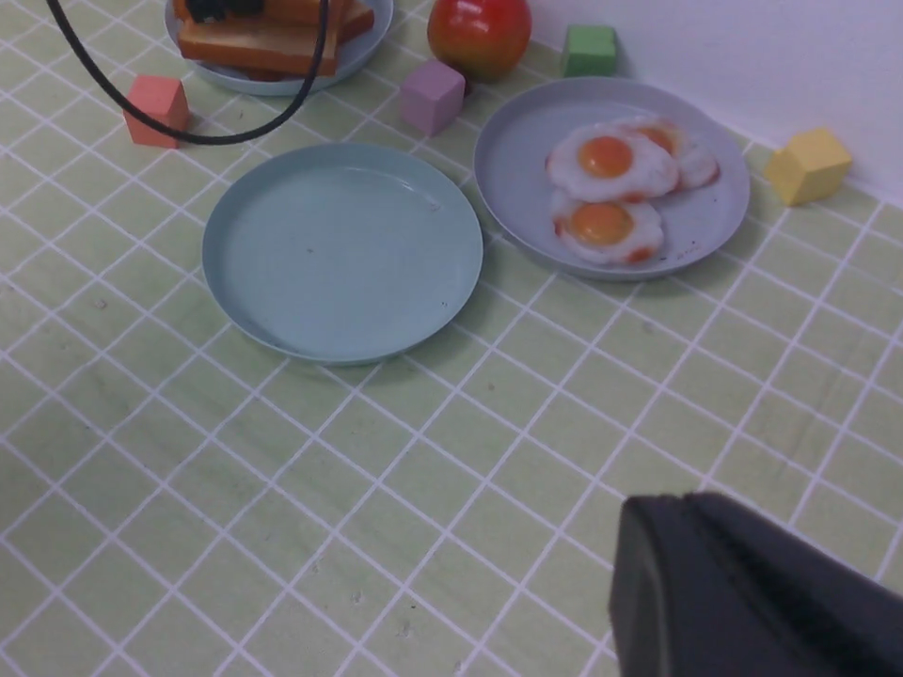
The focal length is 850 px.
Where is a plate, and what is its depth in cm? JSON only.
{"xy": [341, 238], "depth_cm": 58.7}
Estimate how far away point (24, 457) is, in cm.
50.4
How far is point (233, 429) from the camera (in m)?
0.510
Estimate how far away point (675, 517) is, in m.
0.095
